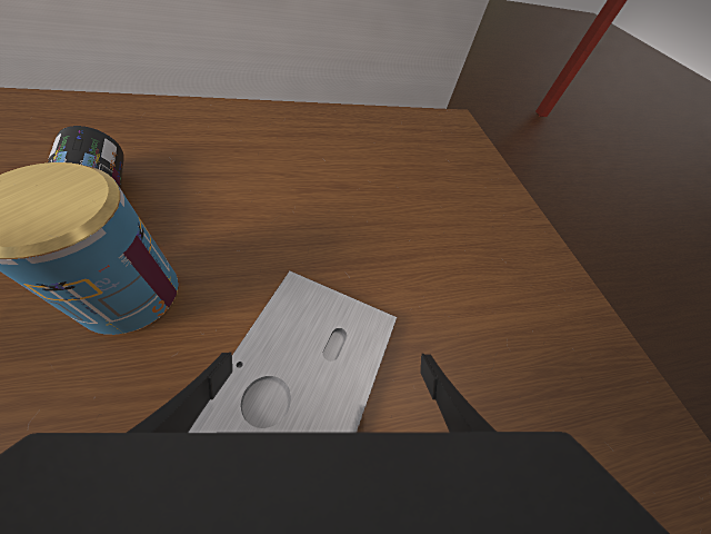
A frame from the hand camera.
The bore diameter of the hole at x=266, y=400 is 1.4 inches.
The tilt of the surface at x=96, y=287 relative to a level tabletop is 90 deg.
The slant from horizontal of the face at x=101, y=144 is 47 deg.
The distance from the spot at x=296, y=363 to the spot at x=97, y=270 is 5.6 inches.
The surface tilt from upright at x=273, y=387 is 90 deg.
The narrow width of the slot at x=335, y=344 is 0.5 inches.
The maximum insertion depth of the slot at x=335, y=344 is 0.3 inches.
